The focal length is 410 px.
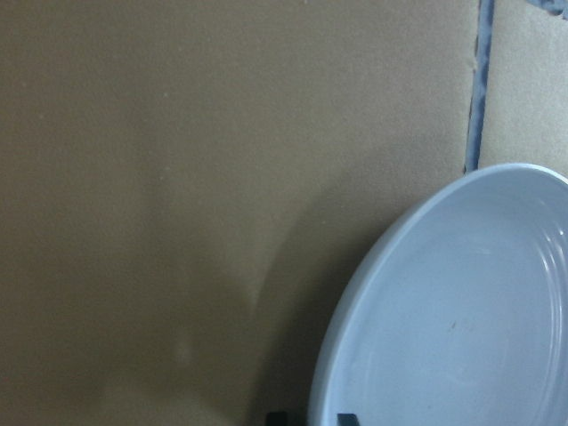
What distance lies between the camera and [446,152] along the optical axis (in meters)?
0.186

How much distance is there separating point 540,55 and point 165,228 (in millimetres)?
206

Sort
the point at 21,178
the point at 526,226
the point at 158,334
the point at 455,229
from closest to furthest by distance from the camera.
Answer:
the point at 21,178
the point at 158,334
the point at 455,229
the point at 526,226

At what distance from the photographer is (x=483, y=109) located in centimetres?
19.5

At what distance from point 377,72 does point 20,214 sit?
0.133 m

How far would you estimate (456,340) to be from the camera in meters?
0.193

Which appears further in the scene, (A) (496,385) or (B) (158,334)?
(A) (496,385)

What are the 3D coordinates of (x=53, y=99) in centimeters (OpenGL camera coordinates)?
(-6.3, 3.1, -11.4)

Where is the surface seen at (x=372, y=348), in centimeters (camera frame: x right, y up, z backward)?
(3.6, -5.5, -16.8)

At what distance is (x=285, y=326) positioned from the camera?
15.4 centimetres

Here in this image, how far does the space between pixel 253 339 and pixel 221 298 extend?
0.067 ft

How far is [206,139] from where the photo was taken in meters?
0.135

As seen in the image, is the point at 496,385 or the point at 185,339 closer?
the point at 185,339

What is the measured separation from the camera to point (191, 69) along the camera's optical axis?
0.131 m

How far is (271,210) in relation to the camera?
5.82 inches

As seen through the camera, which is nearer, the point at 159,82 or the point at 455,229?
the point at 159,82

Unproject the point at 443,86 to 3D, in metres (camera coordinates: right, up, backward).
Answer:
(0.070, 0.056, -0.182)

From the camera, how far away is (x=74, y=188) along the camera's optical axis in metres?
0.118

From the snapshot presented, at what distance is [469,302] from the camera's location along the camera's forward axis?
0.195m

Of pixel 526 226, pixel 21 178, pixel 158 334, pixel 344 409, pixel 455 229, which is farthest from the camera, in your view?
pixel 526 226

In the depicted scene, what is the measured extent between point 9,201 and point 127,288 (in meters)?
0.040

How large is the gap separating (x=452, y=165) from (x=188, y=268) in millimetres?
127

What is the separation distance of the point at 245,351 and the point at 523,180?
0.449 feet
